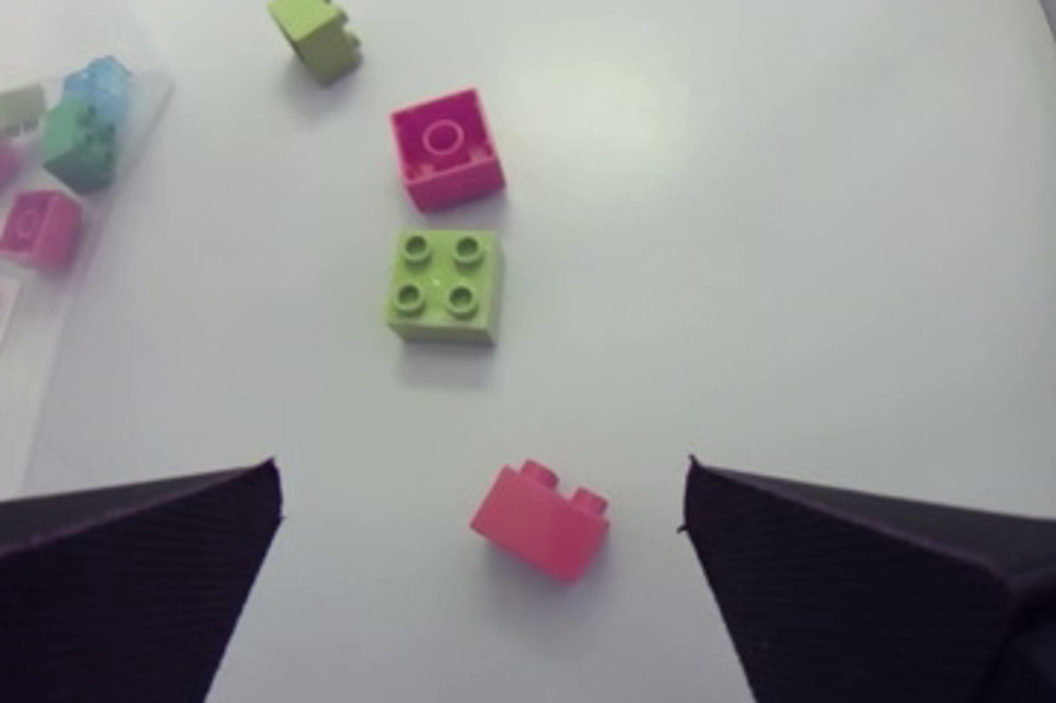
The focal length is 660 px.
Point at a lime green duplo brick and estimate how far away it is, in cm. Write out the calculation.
Position in the image: (444, 266)
Endpoints: (392, 287), (500, 287)
Span in pixels = 500 - 392 = 108 px
Physical span ~ 3.3 cm
Distance = focal length * physical span / span in pixels = 660 * 3.3 / 108 = 20.2 cm
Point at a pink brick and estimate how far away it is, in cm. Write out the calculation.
Position in the image: (549, 529)
Endpoints: (491, 487), (597, 549)
Span in pixels = sqrt((597 - 491)**2 + (549 - 487)**2) = 123 px
Physical span ~ 3.2 cm
Distance = focal length * physical span / span in pixels = 660 * 3.2 / 123 = 17.2 cm
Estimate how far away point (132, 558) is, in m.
0.063
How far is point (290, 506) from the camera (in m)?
0.205
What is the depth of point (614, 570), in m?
0.182
